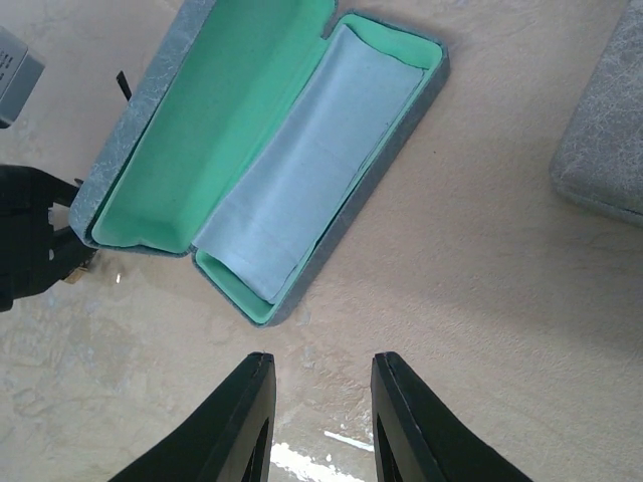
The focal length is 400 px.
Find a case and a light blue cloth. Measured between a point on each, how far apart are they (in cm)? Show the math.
Case: pixel (273, 109), depth ≈ 21.1 cm
Light blue cloth: pixel (262, 230), depth ≈ 21.6 cm
Difference in the image plane ≈ 6.5 cm
Depth difference = 21.6 − 21.1 = 0.5 cm
Total distance = √(difference in the image plane² + depth difference²) = √(6.5² + 0.5²) = 6.5 cm
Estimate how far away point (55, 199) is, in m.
0.209
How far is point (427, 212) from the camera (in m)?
0.184
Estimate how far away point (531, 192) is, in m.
0.165
